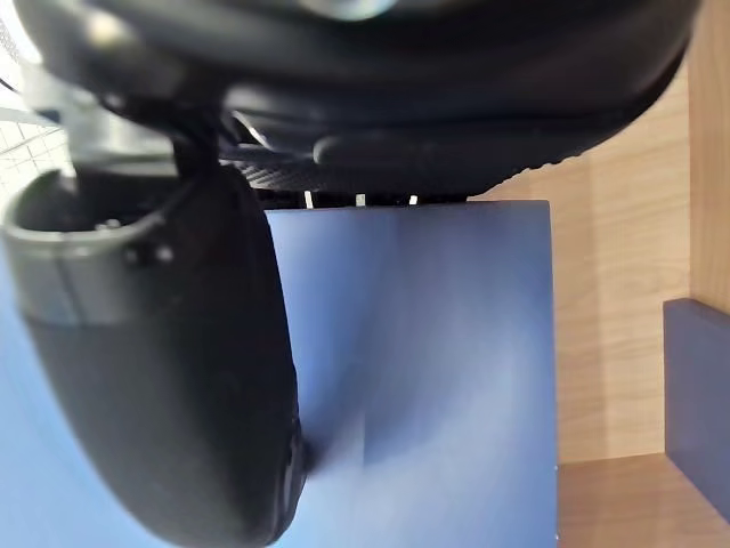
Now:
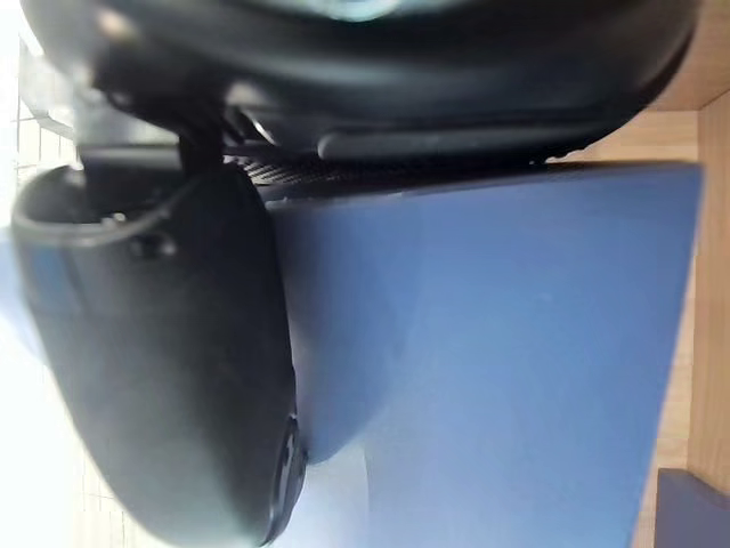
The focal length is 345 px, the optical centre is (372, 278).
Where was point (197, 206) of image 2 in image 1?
on the gripper
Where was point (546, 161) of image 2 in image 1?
on the gripper
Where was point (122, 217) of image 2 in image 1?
on the gripper
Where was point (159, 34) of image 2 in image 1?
on the gripper
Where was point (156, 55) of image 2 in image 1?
on the gripper
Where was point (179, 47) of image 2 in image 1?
on the gripper
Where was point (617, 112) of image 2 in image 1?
on the gripper
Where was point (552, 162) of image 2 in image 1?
on the gripper
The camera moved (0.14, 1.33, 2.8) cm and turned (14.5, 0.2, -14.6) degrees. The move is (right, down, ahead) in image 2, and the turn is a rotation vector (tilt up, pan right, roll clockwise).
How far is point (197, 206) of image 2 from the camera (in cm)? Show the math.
In image 1: it moves with the camera, so can't triangulate
Estimated depth ≈ 4.8 cm
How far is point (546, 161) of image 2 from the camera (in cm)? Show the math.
In image 1: it moves with the camera, so can't triangulate
Estimated depth ≈ 7.4 cm
